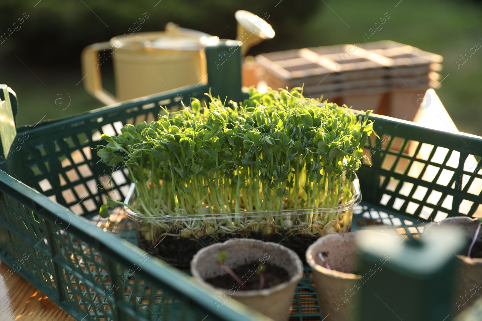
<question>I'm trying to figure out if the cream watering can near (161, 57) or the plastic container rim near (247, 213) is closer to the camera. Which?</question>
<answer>the plastic container rim</answer>
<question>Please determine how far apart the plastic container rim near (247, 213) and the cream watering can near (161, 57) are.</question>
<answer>about 354 mm</answer>
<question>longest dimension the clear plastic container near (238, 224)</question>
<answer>about 170 mm</answer>
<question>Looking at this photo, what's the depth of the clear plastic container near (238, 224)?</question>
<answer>about 521 mm</answer>
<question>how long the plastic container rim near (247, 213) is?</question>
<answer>about 182 mm</answer>
